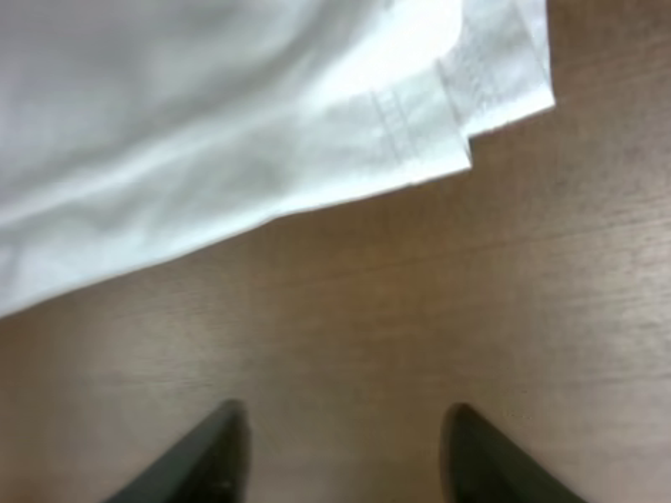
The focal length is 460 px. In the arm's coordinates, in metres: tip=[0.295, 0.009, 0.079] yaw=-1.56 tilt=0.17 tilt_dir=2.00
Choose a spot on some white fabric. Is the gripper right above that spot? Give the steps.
White fabric: at (53, 201)
Spot straight below the gripper: (384, 233)
Gap right in the picture ≈ -0.137 m
Gap up in the picture ≈ 0.003 m
Picture right, in the arm's axes = (cos(yaw), sin(yaw)) = (cos(-1.56), sin(-1.56)) = (0.011, -1.000)
Picture up, in the arm's axes = (-sin(yaw), cos(yaw)) = (1.000, 0.011)
Move = gap right * picture right + gap up * picture up = -0.137 * (0.011, -1.000) + 0.003 * (1.000, 0.011) = (0.001, 0.137) m
Target = tip + move = (0.295, 0.009) + (0.001, 0.137) = (0.296, 0.146) m
Distance to move = sqrt(0.001^2 + 0.137^2) = 0.137 m
Lined up (within 0.02 m)? 0.137 >= 0.02, so no
